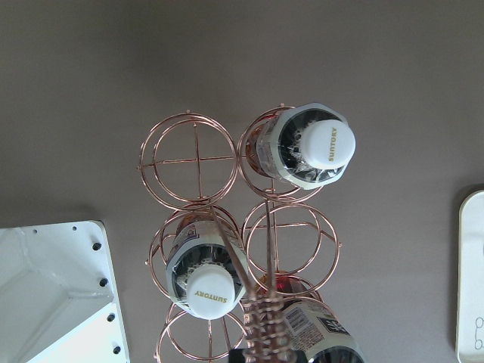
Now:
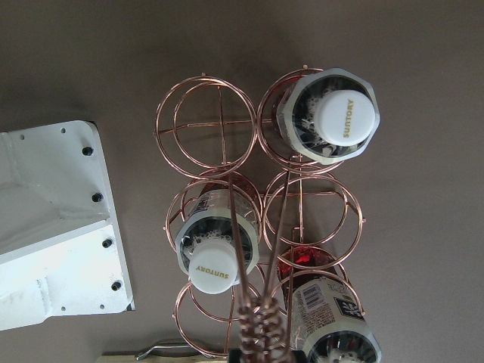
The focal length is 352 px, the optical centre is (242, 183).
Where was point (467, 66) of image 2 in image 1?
[388, 198]
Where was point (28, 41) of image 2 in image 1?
[42, 152]
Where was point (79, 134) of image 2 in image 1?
[89, 232]
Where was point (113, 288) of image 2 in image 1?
[115, 352]
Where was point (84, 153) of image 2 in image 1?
[94, 248]
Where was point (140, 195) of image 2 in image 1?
[139, 278]
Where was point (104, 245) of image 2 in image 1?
[109, 320]
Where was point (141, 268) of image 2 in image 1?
[137, 333]
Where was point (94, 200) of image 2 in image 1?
[101, 285]
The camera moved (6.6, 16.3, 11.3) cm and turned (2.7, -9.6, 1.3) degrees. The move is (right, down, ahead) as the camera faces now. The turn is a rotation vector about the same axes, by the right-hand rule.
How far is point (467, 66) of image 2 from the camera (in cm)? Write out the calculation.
Match in image 1: (388, 198)
Lens distortion: small
Without the rotation = (388, 198) rotated by (-2.7, 9.6, -1.3) degrees = (464, 212)
Disparity in y = 212 - 66 = 146 px
Pixels from centre = 212 - 183 = 29 px
Depth = (focal length · move down - pixels from centre · move ahead) / disparity = (352 · 16.3 - 29 · 11.3) / 146 = (5737.6 - 327.7) / 146 = 5409.9 / 146 = 37.1 cm
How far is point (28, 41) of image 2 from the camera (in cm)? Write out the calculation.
Match in image 1: (42, 152)
Lens distortion: small
Without the rotation = (42, 152) rotated by (-2.7, 9.6, -1.3) degrees = (114, 174)
Disparity in y = 174 - 41 = 133 px
Pixels from centre = 174 - 183 = -9 px
Depth = (focal length · move down - pixels from centre · move ahead) / disparity = (352 · 16.3 - (-9) · 11.3) / 133 = (5737.6 - (-101.7)) / 133 = 5839.3 / 133 = 43.9 cm
